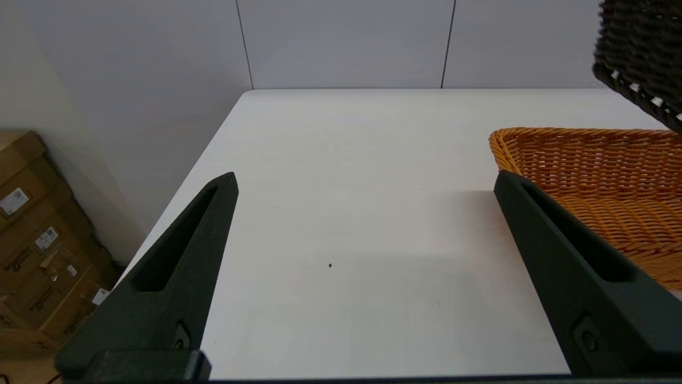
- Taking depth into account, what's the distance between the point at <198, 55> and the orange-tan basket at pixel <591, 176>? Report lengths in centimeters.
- 71.1 cm
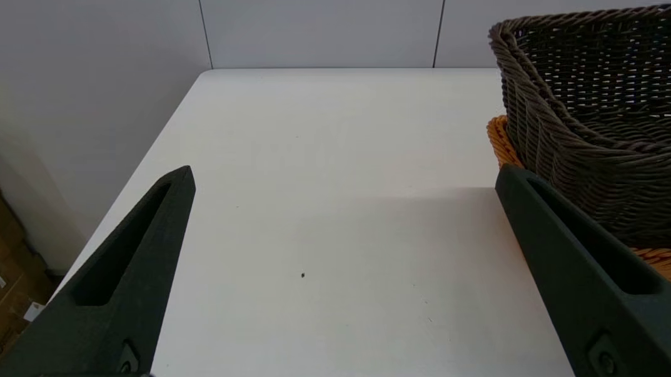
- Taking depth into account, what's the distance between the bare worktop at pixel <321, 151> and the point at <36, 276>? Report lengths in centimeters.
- 109.4 cm
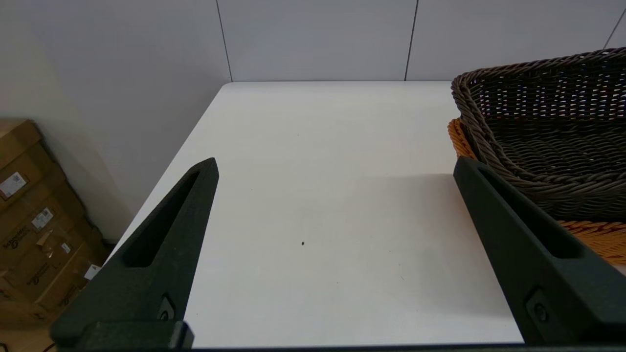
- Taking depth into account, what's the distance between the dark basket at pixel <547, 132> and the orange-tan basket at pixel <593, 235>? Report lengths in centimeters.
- 22.7 cm
